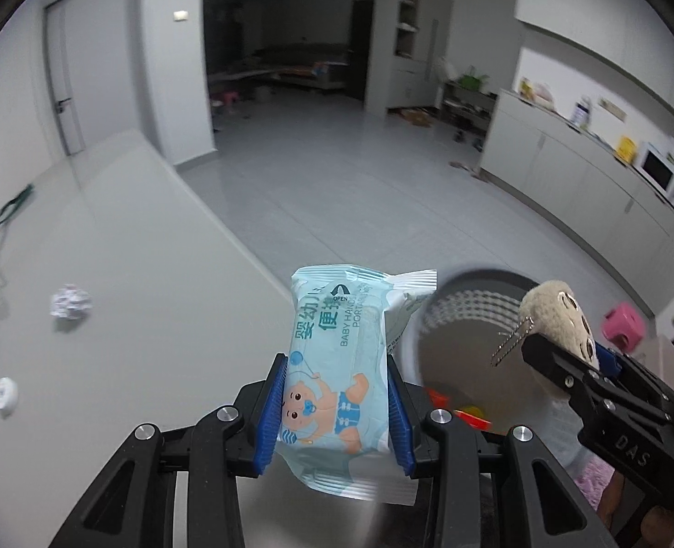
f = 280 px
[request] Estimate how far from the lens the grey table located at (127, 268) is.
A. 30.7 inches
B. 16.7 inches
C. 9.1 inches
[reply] C. 9.1 inches
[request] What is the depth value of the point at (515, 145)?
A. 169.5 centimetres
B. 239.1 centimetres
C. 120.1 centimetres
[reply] A. 169.5 centimetres
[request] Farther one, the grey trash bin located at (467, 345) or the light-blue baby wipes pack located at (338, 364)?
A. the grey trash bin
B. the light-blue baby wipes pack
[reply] A. the grey trash bin
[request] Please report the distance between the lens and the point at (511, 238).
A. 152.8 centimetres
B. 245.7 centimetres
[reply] A. 152.8 centimetres
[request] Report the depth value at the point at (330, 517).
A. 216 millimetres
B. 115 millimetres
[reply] B. 115 millimetres
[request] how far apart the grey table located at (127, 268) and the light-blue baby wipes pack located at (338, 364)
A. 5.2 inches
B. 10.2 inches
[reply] B. 10.2 inches
